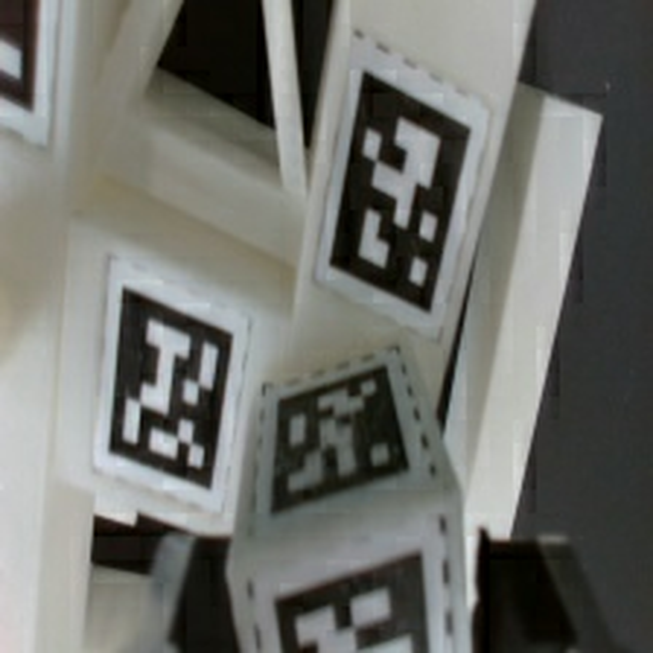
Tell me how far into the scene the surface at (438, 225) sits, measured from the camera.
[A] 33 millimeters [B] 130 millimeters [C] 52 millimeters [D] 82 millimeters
[D] 82 millimeters
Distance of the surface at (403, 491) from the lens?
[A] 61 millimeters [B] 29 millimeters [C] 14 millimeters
[A] 61 millimeters
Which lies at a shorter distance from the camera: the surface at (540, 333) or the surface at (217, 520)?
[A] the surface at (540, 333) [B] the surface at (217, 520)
[B] the surface at (217, 520)
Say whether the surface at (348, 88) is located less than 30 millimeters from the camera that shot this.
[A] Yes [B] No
[B] No
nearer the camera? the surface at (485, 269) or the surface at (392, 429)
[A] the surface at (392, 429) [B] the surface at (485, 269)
[A] the surface at (392, 429)
